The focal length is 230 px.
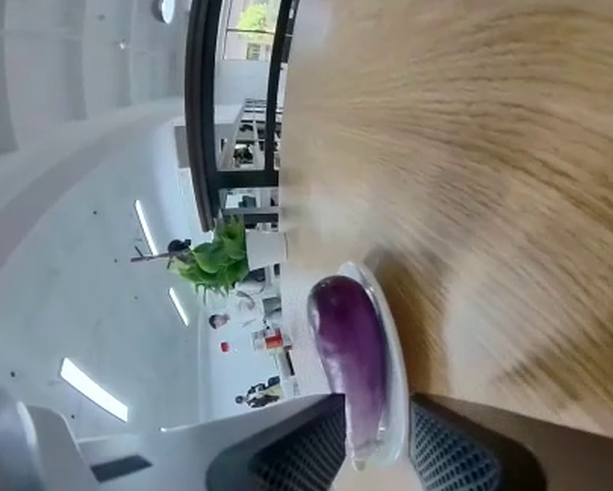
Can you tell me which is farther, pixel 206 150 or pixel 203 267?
pixel 206 150

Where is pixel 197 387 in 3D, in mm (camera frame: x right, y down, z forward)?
(-2492, 2870, 4341)

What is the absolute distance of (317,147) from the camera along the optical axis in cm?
25.5

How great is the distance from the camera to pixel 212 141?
1.931 feet

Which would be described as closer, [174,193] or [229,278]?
[229,278]

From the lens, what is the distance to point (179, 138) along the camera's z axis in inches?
155.90

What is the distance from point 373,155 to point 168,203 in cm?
514.2

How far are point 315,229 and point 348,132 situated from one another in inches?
5.06

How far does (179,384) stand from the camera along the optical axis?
167.71 inches

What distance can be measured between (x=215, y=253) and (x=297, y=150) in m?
0.253

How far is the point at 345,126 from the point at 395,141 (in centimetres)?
7.6

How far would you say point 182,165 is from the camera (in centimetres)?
419.5

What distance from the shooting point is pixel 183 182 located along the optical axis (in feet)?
14.238

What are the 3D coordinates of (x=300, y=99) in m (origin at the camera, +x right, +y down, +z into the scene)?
(-0.018, -0.220, 0.331)

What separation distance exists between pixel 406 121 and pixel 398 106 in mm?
13

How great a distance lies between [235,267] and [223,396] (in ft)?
17.345

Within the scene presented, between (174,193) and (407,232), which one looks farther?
(174,193)

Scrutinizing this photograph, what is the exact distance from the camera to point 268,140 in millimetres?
623

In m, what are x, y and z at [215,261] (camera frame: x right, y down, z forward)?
(-0.180, 0.028, 0.459)

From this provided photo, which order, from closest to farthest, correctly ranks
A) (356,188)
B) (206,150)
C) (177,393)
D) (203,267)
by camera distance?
1. (356,188)
2. (203,267)
3. (206,150)
4. (177,393)

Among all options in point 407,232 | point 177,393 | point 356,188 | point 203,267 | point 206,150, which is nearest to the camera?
point 407,232

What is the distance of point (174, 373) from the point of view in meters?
4.379

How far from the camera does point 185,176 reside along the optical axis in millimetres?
4301
